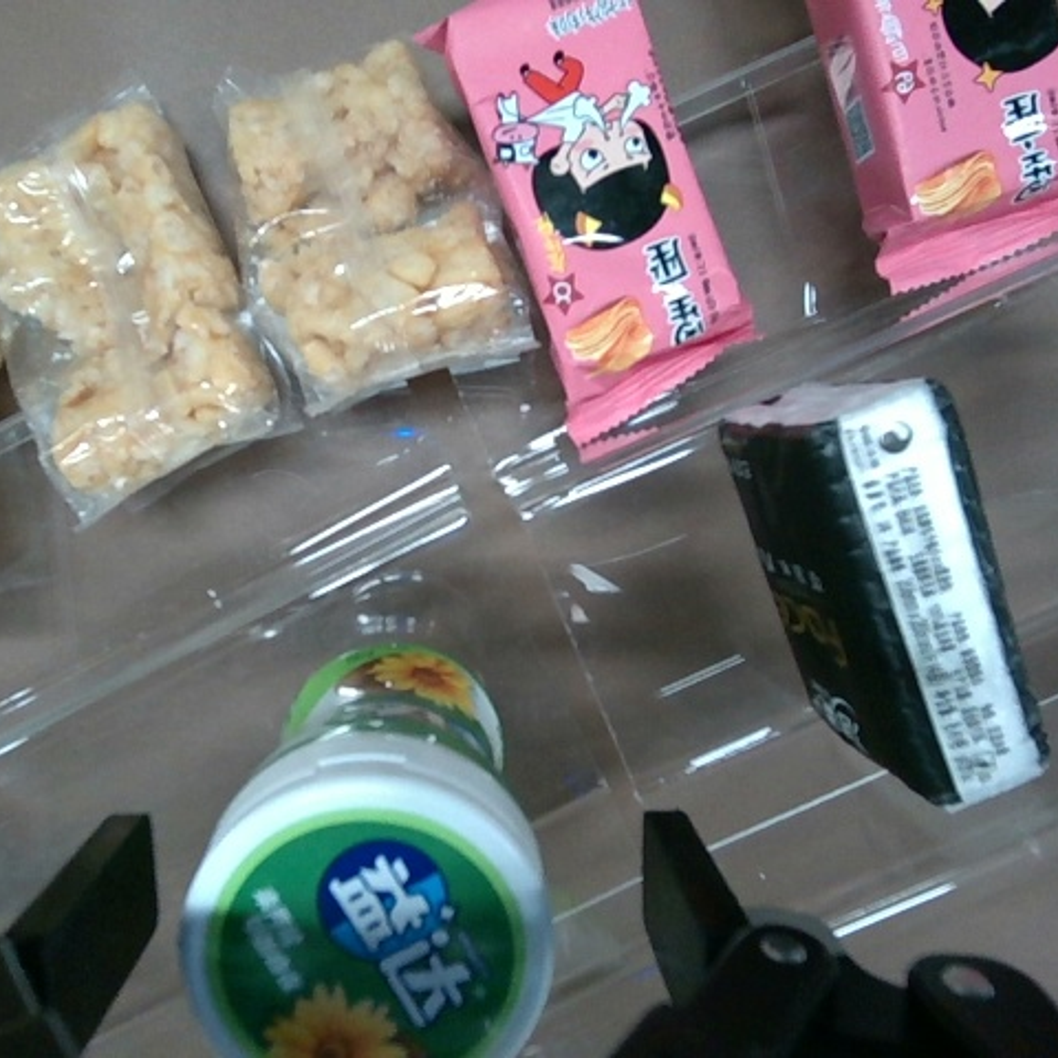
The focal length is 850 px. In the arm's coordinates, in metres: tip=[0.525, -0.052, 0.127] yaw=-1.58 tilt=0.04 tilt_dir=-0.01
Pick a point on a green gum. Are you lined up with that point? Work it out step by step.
Green gum: at (371, 907)
Going straight down, the gripper lands at: (406, 822)
Error right in the picture ≈ -0.002 m
Error up in the picture ≈ 0.003 m
Picture right, in the arm's axes = (cos(yaw), sin(yaw)) = (cos(-1.58), sin(-1.58)) = (-0.009, -1.000)
Picture up, in the arm's axes = (-sin(yaw), cos(yaw)) = (1.000, -0.009)
Move = error right × picture right + error up × picture up = -0.002 × (-0.009, -1.000) + 0.003 × (1.000, -0.009) = (0.003, 0.002) m
New position = tip + move = (0.525, -0.052) + (0.003, 0.002) = (0.528, -0.050) m
Distance to move = √(0.003² + 0.002²) = 0.004 m
Lined up (within 0.02 m)? 0.004 < 0.02, so yes
